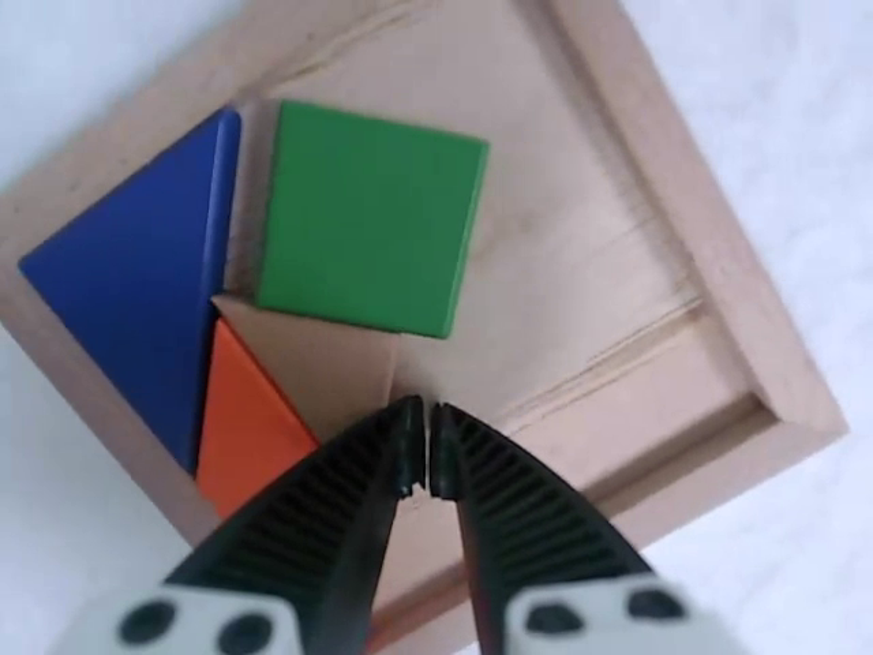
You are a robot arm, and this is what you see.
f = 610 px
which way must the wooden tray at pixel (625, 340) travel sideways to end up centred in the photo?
left
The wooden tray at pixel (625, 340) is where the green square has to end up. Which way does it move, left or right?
right
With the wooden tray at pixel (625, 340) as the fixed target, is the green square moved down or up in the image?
down
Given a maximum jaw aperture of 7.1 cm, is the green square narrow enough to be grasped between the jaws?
yes
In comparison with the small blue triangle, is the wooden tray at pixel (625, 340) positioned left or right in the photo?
right
